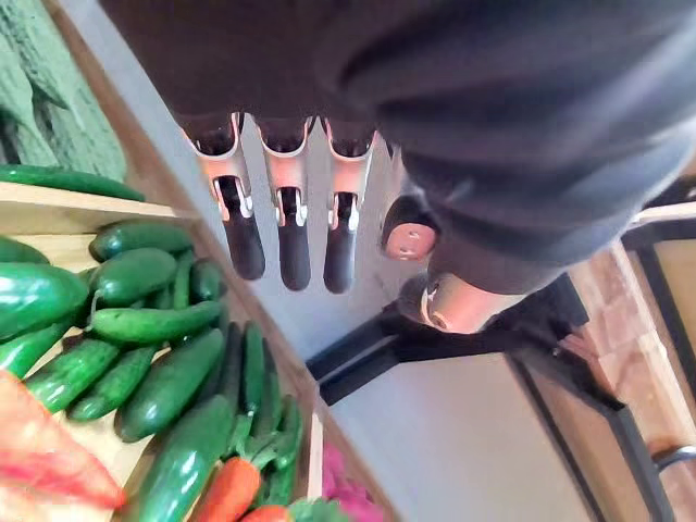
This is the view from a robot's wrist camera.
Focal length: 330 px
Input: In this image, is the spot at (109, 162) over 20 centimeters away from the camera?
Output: yes
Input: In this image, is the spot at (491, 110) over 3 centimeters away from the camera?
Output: yes
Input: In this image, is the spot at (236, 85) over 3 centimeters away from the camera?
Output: yes
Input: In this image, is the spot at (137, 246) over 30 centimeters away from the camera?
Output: yes
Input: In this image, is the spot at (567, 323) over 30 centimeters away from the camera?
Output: yes
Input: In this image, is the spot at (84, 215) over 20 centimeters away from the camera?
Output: yes
